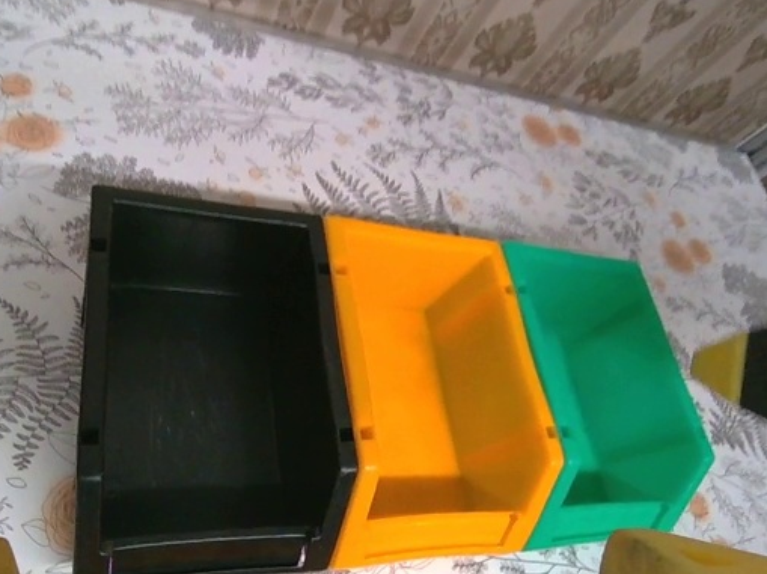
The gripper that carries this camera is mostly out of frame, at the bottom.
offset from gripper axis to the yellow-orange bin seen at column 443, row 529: right by 7 cm; down by 15 cm
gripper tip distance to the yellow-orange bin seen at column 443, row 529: 24 cm
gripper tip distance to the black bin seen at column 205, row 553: 19 cm
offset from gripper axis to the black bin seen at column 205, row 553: left by 4 cm; down by 13 cm
